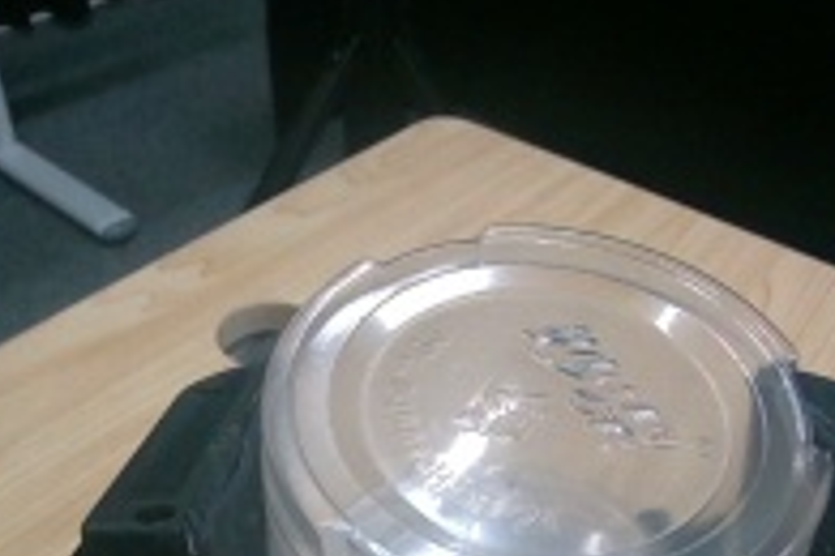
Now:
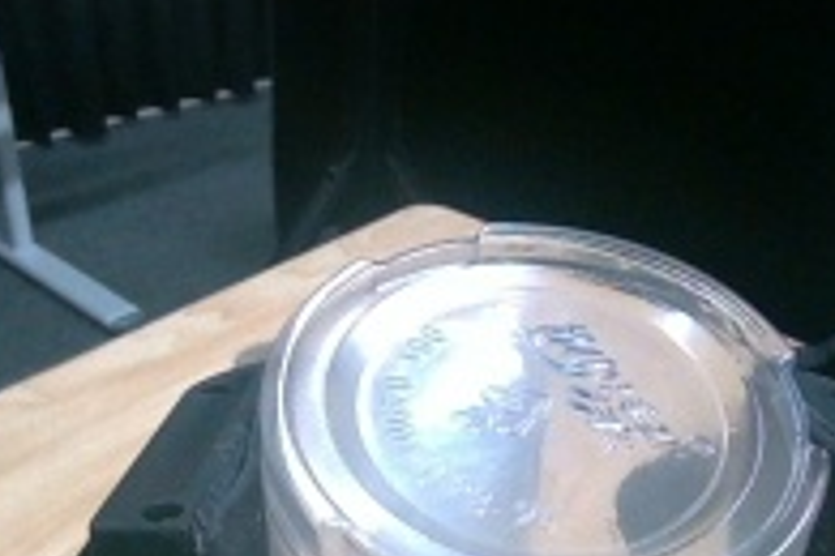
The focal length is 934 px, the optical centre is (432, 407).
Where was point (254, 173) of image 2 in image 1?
[251, 57]
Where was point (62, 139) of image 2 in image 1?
[42, 22]
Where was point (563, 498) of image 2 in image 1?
moved
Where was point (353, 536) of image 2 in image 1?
moved
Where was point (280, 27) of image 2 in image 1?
out of view
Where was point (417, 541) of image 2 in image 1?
moved
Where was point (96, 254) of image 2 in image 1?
[83, 153]
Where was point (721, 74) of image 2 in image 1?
out of view
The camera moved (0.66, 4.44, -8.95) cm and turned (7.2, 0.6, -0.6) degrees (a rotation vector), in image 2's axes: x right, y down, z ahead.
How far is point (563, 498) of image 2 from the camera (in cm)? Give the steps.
In image 1: it moved, so can't triangulate
Depth by eye ≈ 8.2 cm
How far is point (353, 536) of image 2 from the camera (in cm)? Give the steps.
In image 1: it moved, so can't triangulate
Depth by eye ≈ 7.7 cm
